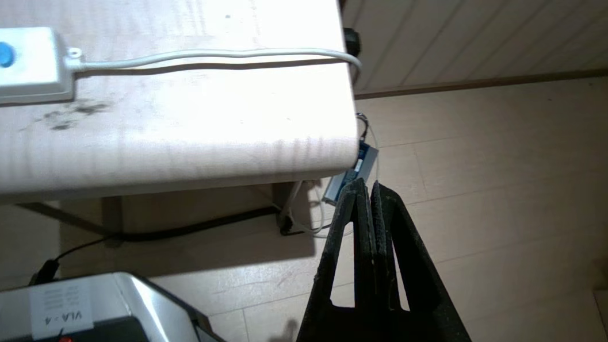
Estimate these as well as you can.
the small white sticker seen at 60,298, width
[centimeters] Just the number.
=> 10.8
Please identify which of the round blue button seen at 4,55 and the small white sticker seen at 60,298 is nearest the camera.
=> round blue button
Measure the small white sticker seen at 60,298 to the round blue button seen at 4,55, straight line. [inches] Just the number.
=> 21.9
